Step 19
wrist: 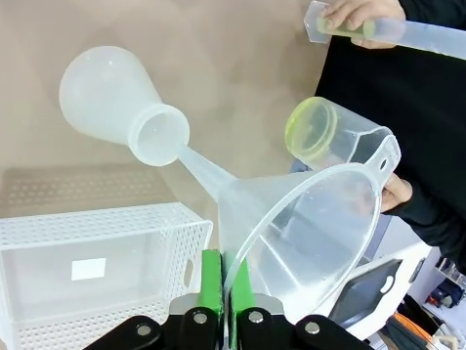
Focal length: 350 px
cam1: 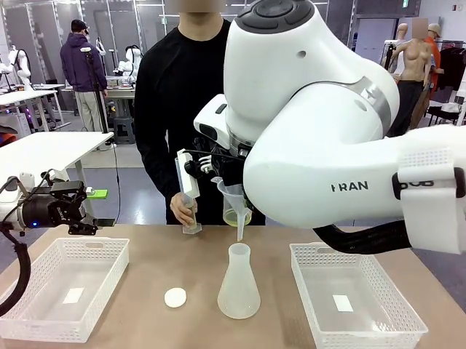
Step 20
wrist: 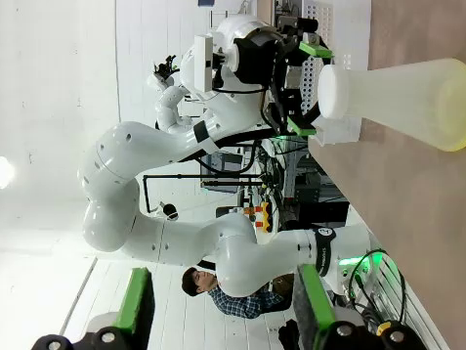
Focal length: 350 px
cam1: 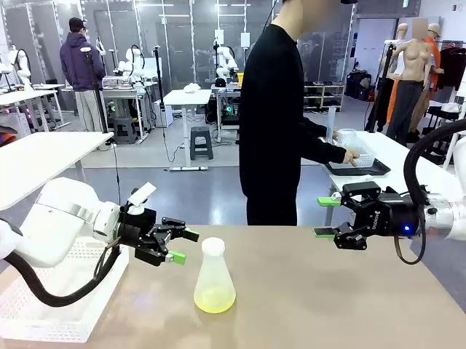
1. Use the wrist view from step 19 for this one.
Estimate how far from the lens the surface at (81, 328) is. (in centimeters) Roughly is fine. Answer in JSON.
{"estimate_cm": 47}
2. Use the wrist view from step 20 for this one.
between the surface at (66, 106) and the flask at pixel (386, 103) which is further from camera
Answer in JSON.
{"estimate": "surface at (66, 106)"}
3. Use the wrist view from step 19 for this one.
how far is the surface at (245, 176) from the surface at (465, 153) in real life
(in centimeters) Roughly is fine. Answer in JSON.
{"estimate_cm": 35}
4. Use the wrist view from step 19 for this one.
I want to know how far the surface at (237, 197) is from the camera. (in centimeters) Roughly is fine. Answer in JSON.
{"estimate_cm": 15}
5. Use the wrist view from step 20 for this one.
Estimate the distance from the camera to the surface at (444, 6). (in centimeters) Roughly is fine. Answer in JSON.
{"estimate_cm": 34}
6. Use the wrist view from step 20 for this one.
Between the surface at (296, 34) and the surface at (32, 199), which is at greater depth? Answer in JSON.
{"estimate": "surface at (32, 199)"}
